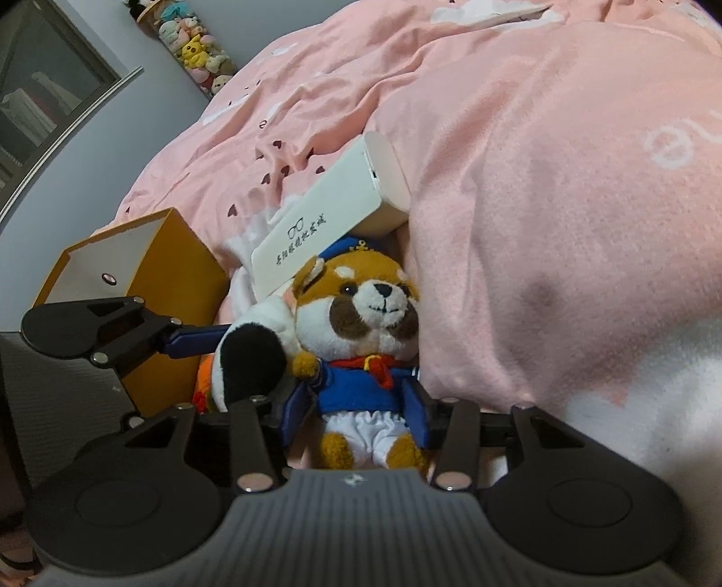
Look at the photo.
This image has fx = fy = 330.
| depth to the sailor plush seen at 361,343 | 120 mm |
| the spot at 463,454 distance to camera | 64 mm |
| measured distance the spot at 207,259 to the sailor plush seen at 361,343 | 200 mm |
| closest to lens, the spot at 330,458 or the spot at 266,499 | The spot at 266,499 |
